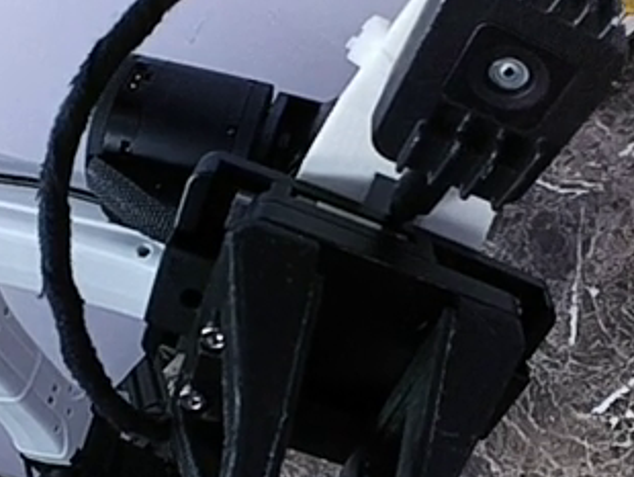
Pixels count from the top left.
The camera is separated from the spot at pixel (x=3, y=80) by 63.6 cm.
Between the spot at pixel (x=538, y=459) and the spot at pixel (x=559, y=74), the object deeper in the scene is the spot at pixel (x=538, y=459).
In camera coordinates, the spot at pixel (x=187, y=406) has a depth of 16.9 cm.
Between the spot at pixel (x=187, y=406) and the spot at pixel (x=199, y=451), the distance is 1.5 cm.
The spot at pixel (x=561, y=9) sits 11.1 cm from the camera.
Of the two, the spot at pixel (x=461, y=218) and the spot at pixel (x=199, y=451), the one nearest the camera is the spot at pixel (x=199, y=451).
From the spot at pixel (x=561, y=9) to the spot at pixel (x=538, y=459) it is 35.5 cm.
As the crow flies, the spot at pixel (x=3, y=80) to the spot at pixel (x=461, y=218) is 59.1 cm.
